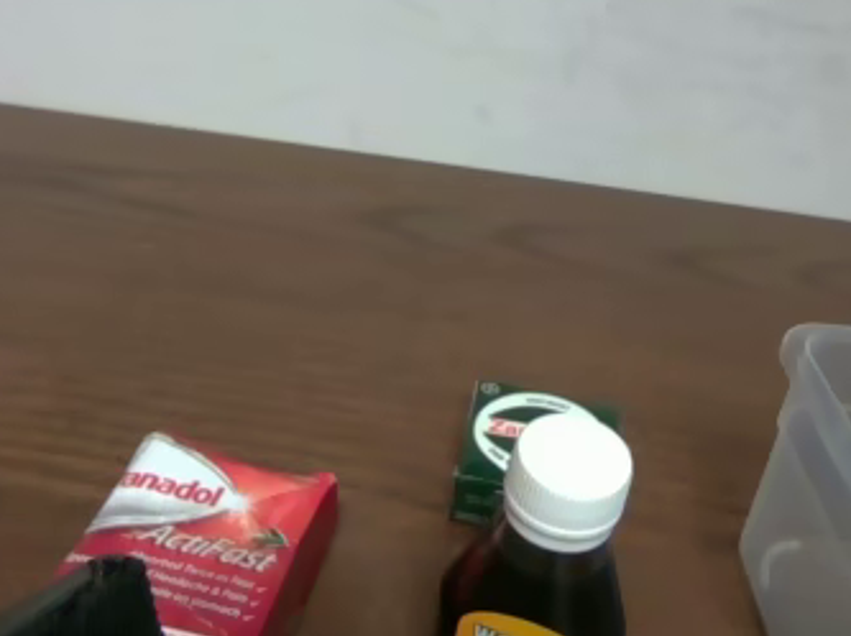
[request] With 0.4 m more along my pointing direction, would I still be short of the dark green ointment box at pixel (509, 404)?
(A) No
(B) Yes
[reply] (A)
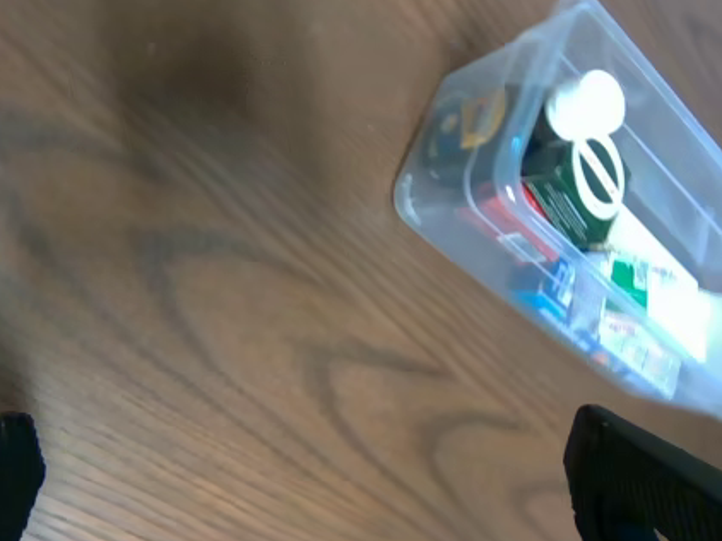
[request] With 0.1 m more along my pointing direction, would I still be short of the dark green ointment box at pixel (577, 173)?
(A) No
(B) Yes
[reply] (B)
